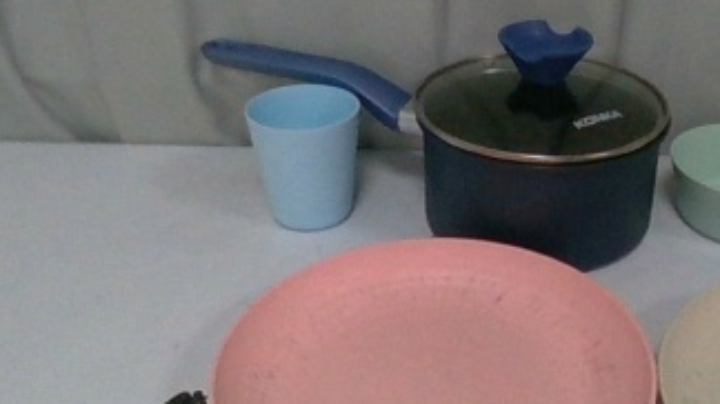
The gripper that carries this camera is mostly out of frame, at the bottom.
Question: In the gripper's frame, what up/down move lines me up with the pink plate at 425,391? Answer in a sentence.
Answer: Move 250 mm down.

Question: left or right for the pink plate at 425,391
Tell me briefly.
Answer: Left, as far as I can tell.

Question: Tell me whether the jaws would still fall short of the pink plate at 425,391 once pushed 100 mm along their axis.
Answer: Yes

